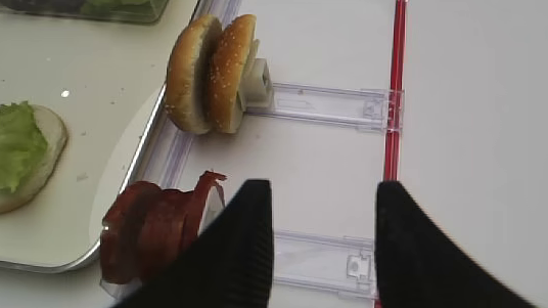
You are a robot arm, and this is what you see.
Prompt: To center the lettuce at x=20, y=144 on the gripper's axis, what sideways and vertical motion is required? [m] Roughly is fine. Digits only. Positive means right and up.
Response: -0.22, -0.10

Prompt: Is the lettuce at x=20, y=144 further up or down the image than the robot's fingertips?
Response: up

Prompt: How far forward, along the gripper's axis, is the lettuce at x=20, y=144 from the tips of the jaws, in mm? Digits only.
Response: 222

